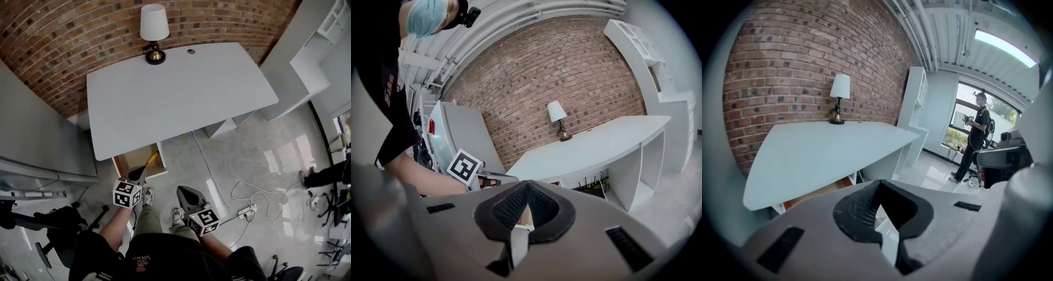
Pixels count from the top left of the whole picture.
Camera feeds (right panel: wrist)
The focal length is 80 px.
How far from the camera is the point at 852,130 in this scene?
0.59m

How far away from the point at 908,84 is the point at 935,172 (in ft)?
6.47

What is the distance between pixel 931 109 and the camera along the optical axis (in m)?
2.32

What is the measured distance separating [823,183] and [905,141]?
21.68 inches

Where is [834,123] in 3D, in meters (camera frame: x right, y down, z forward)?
(-0.351, -0.131, 0.626)

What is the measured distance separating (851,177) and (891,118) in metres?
1.39

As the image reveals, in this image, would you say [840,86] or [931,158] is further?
[931,158]

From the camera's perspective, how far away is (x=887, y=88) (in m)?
1.15

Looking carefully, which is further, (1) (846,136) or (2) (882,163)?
(2) (882,163)

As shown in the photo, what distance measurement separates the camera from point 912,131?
5.006 feet

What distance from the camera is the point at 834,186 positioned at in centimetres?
36.6

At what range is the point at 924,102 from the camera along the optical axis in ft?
6.92

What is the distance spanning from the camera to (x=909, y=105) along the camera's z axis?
1.48m

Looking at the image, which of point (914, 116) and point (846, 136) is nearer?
point (846, 136)

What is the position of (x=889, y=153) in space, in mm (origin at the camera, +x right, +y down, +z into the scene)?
(55, 65, 378)

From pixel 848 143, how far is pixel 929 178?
5.481ft

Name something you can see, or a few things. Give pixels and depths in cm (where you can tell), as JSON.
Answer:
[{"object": "brick wall", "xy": [806, 60]}, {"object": "window", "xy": [959, 129]}, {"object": "table lamp", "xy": [840, 96], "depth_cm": 54.9}, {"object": "white desk", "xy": [828, 148], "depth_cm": 31.0}, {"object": "person", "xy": [976, 139]}]

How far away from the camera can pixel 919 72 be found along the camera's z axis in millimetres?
1238
